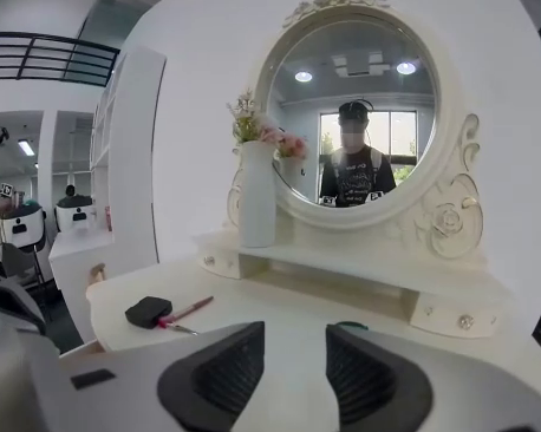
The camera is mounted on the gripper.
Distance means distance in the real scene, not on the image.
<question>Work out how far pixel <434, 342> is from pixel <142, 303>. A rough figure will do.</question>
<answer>51 cm</answer>
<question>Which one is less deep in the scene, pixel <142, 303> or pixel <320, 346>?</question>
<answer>Pixel <320, 346></answer>
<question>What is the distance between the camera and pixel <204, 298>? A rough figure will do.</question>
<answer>35 cm</answer>
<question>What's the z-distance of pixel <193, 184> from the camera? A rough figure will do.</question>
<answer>73 cm</answer>
